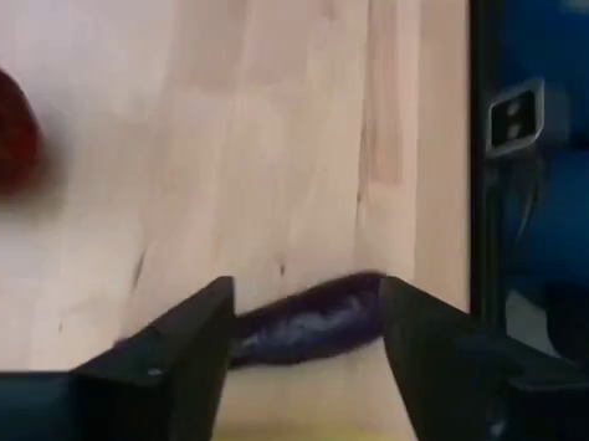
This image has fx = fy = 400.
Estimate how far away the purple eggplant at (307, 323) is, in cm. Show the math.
True span ≈ 4.1 cm
Edge pixels: (299, 293), (318, 360)
Span in the image = √((318 − 299)² + (360 − 293)²) = 70 px
Distance = focal length × true span / span in the image = 400 × 4.1 / 70 = 23.4 cm
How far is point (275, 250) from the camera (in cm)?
26.1
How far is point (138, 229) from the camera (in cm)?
24.3
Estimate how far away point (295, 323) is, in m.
0.234
